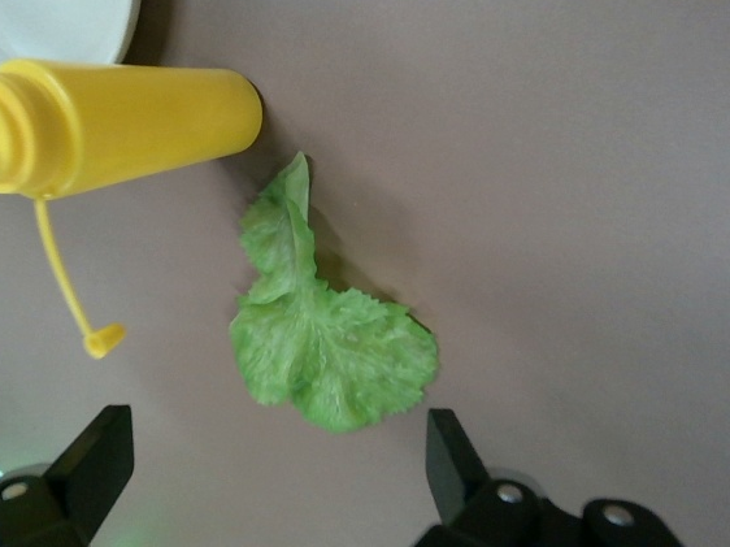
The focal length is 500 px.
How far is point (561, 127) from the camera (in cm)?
22.9
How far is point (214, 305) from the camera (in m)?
0.334
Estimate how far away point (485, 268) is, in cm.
26.0
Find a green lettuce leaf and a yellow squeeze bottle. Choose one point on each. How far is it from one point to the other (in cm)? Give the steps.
Green lettuce leaf: pixel (347, 355), depth ≈ 28.8 cm
Yellow squeeze bottle: pixel (38, 130), depth ≈ 15.3 cm
Gap in the image plane ≈ 14.4 cm
Depth gap = 28.8 − 15.3 = 13.5 cm
Total distance = √(gap in the image plane² + depth gap²) = √(14.4² + 13.5²) = 19.7 cm
